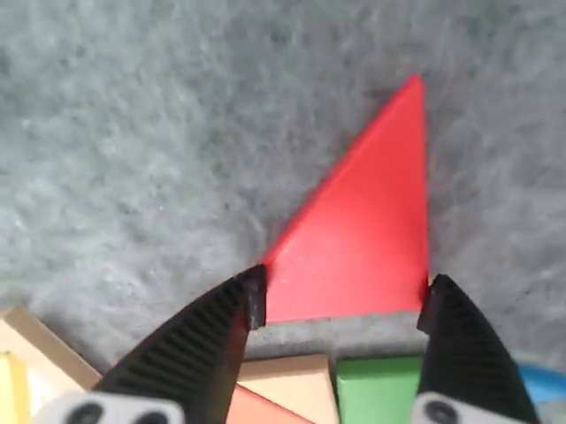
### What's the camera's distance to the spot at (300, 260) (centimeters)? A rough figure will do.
Approximately 12 centimeters.

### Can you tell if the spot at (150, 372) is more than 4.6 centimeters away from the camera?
Yes

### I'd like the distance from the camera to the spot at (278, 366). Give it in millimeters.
142 millimeters from the camera.

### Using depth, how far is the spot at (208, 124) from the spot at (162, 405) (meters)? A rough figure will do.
Around 0.07 meters, point to point.

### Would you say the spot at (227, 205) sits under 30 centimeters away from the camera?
Yes

